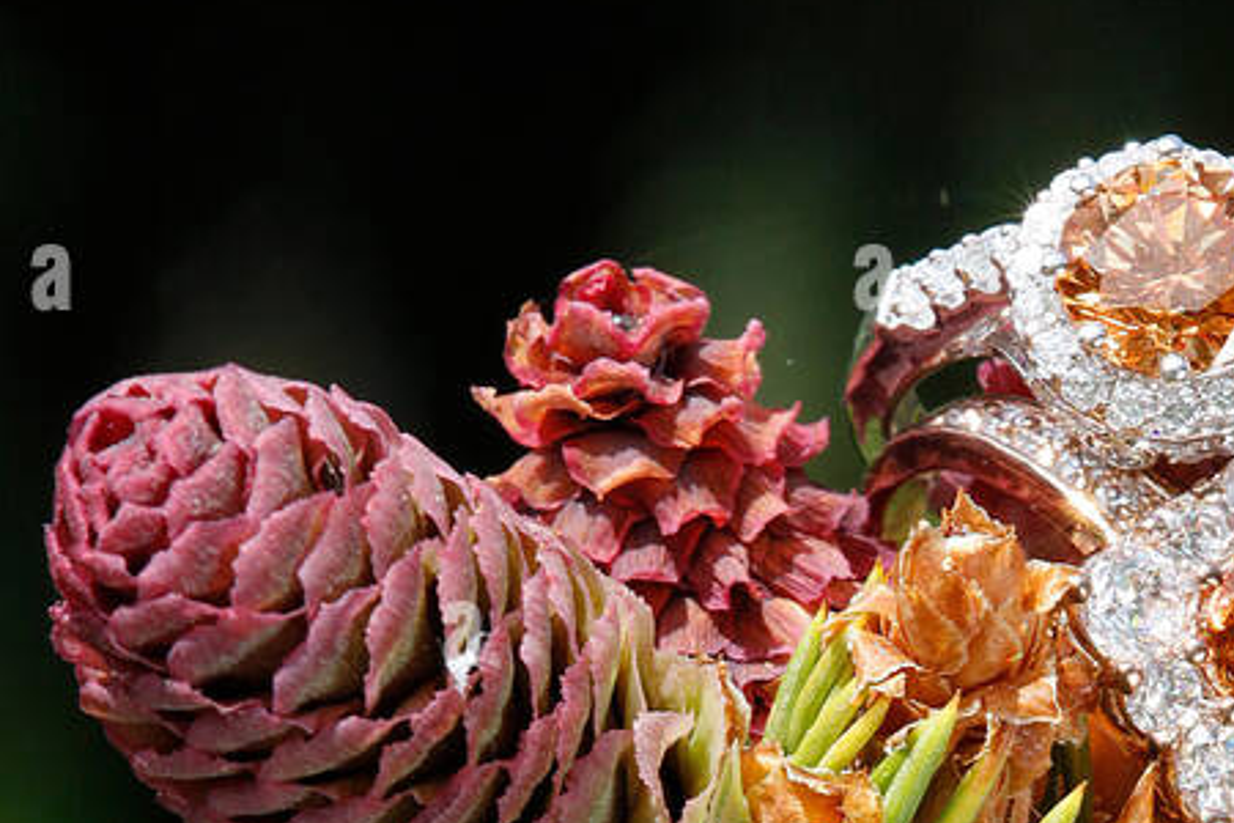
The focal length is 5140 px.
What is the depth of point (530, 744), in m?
0.170
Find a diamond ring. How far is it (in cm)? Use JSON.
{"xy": [1166, 341], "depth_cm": 19.1}
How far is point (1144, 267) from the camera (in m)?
0.190
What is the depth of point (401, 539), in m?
0.167
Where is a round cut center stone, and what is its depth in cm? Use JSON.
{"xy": [1172, 261], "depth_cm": 19.0}
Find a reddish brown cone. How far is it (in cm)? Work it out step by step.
Pixel: (675, 467)
Edges: (538, 303), (802, 632)
Span in the image = sqrt((802 - 538)^2 + (632 - 303)^2) = 422 px
Actual span: about 1.5 cm
Depth = focal length * actual span / span in the image = 5140 * 1.5 / 422 = 18.3 cm
